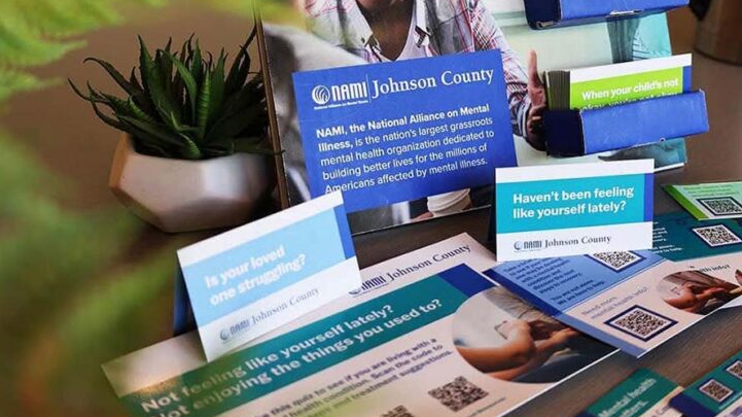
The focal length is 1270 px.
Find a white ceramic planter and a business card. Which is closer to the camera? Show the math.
White ceramic planter: pixel (189, 187), depth ≈ 70.5 cm
Business card: pixel (269, 272), depth ≈ 63.5 cm
Compare the depths: 63.5 < 70.5
Closer: business card
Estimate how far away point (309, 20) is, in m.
0.726
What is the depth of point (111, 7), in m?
0.400
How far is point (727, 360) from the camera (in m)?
0.631
